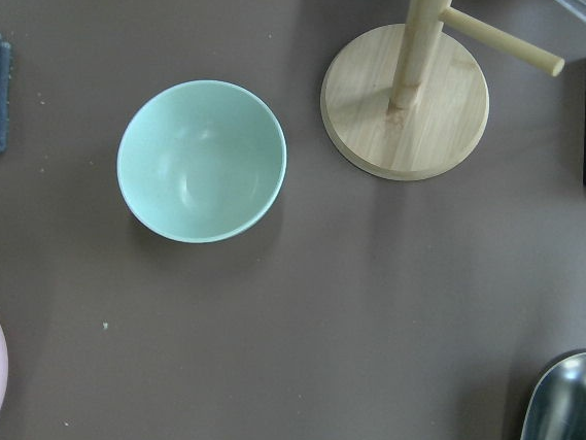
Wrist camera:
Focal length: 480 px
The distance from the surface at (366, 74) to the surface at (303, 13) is 9.6 cm.
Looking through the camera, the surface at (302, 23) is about 46.5 cm away.
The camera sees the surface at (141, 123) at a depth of 39.3 cm.
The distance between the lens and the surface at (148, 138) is 40.1 cm.
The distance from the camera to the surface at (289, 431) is 37.8 cm.
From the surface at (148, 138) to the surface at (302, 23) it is 19.0 cm.
